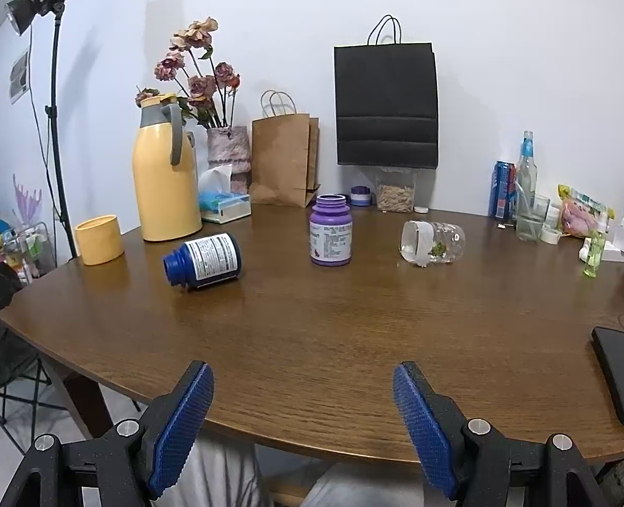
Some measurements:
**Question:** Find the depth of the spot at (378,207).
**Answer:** 80.6 cm

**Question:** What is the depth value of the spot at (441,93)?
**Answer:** 73.1 cm

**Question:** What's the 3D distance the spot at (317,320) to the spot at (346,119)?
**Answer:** 57.3 cm

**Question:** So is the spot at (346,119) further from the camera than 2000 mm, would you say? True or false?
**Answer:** False

